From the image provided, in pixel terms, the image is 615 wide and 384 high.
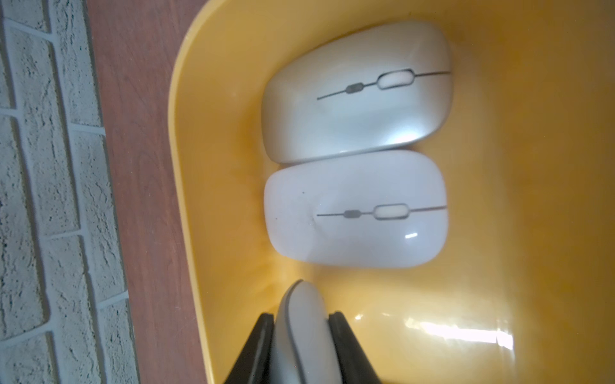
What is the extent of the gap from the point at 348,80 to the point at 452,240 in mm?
96

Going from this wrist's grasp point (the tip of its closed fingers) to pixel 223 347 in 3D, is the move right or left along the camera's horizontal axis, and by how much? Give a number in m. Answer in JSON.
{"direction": "left", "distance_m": 0.048}

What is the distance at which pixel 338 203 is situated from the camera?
0.12 meters

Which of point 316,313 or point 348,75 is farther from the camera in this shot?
point 348,75

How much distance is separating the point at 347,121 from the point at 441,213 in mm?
63

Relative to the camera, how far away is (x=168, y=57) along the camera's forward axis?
0.741ft

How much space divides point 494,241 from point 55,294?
1.647ft

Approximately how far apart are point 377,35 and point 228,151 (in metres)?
0.11

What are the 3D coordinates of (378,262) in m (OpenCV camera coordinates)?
(0.041, 0.033, 0.115)

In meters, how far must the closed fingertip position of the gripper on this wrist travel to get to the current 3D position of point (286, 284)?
0.07

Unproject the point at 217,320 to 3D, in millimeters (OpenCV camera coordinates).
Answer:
(-51, 69, 128)

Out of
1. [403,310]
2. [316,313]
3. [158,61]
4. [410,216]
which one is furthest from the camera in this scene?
[158,61]

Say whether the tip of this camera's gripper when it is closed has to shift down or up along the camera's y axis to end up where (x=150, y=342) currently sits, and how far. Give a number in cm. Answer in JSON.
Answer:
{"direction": "down", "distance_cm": 13.5}

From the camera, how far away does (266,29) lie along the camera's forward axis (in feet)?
0.35

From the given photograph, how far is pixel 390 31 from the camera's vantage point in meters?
0.10

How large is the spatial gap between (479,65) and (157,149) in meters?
0.29

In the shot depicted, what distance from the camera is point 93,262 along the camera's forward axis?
344 mm

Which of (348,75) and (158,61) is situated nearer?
(348,75)

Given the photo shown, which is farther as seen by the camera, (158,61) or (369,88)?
(158,61)

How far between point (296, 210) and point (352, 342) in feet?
0.26

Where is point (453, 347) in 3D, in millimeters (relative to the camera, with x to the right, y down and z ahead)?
(83, 77, 117)

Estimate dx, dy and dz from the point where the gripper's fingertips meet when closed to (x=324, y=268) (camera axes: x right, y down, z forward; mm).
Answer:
(15, -3, 57)

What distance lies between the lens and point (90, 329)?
13.14 inches

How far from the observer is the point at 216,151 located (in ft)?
0.46

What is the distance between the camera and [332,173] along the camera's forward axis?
12.0 cm

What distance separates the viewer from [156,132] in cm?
24.6

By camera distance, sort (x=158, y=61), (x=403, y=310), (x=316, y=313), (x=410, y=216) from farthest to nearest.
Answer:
(x=158, y=61) → (x=403, y=310) → (x=410, y=216) → (x=316, y=313)
